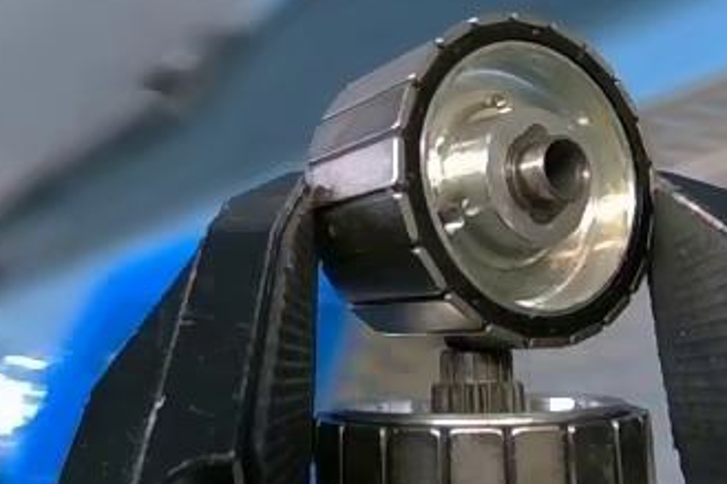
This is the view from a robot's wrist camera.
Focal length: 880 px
What does the faceted silver roller located at (482, 171) measure across? 3.9 centimetres
What's the depth of the faceted silver roller located at (482, 171) in this frame? 9.5 centimetres
